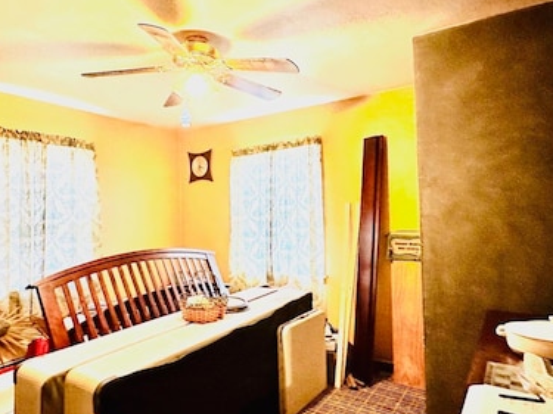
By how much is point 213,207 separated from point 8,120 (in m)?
2.33

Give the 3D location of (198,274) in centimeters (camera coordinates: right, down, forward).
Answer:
(-64, 54, 282)

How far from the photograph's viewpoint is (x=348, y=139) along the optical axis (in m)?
3.65

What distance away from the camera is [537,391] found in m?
1.02

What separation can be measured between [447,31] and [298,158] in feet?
6.28

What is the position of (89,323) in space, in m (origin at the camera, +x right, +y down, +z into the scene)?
(-1.08, 0.66, 1.95)

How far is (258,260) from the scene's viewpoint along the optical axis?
4.03 m

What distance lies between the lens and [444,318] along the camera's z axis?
217cm

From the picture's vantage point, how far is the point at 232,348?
1.97m

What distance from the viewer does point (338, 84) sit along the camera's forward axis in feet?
10.6

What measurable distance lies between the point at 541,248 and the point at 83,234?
362 centimetres

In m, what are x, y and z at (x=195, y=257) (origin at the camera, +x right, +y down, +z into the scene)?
(-0.69, 0.41, 2.89)

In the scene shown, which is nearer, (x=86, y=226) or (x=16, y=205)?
(x=16, y=205)

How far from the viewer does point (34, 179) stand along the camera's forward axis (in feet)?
9.96

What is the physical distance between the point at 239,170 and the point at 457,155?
2.50 m

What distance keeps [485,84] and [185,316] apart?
83.5 inches

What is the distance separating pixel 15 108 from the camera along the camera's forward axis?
2980mm

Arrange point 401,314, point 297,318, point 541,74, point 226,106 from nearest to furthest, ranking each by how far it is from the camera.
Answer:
point 541,74
point 297,318
point 401,314
point 226,106

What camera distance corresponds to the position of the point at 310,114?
386 centimetres

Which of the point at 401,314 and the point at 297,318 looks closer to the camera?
the point at 297,318

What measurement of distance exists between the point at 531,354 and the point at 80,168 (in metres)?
3.66

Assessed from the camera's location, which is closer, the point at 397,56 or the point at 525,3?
the point at 525,3

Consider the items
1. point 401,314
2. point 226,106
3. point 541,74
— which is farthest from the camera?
point 226,106
